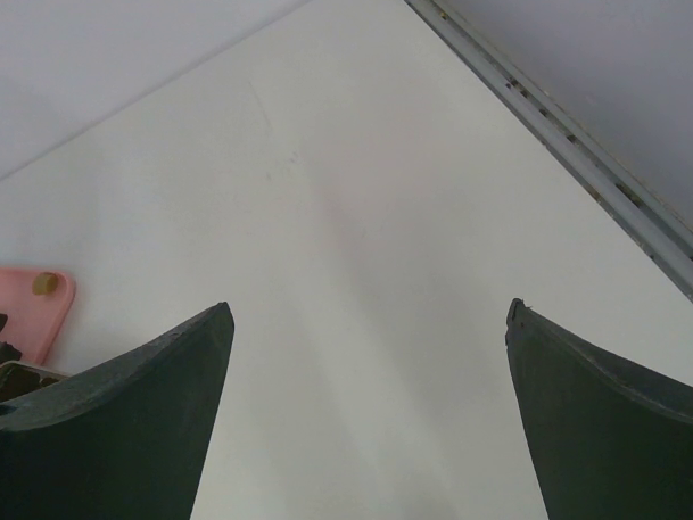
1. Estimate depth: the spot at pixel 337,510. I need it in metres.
approximately 0.357 m
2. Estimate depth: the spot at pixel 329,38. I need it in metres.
approximately 0.609 m
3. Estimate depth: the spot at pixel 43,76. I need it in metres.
approximately 0.619 m
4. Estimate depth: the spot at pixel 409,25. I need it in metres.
approximately 0.574 m
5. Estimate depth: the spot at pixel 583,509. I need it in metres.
approximately 0.093 m
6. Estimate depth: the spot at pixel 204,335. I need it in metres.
approximately 0.125 m
